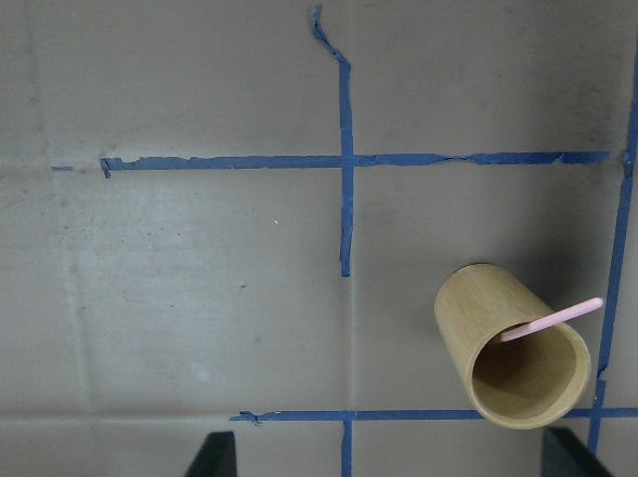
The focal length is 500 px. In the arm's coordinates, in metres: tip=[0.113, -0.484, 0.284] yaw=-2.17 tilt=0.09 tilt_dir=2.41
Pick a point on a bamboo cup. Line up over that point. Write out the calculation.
Bamboo cup: pixel (523, 383)
Spot straight below the gripper: (367, 265)
Error right in the image ≈ 0.117 m
Error up in the image ≈ -0.077 m
Image right, in the arm's axes = (cos(yaw), sin(yaw)) = (cos(-2.17), sin(-2.17)) = (-0.564, -0.826)
Image up, in the arm's axes = (-sin(yaw), cos(yaw)) = (0.826, -0.564)
Move = error right * image right + error up * image up = 0.117 * (-0.564, -0.826) + (-0.077) * (0.826, -0.564) = (-0.130, -0.053) m
New position = tip + move = (0.113, -0.484) + (-0.130, -0.053) = (-0.017, -0.537) m
Distance to move = sqrt((-0.130)^2 + (-0.053)^2) = 0.140 m
Lined up before the move (within 0.02 m)? 0.140 >= 0.02, so no
